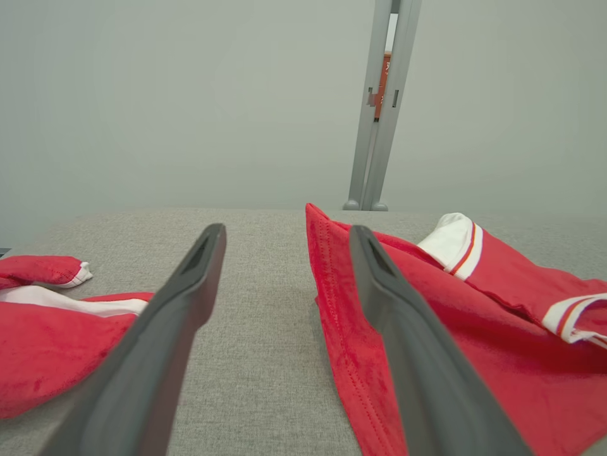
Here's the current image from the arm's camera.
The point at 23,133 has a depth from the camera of 62.5 cm.
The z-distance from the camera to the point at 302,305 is 27.8 cm.
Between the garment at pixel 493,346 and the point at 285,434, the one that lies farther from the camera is the garment at pixel 493,346.
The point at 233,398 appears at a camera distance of 20.5 cm.
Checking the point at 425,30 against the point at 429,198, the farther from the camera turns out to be the point at 429,198.
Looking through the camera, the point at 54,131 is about 63.0 cm away.
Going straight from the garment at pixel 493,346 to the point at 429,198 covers 59.0 cm.
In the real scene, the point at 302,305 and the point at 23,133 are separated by 77.3 cm, point to point.
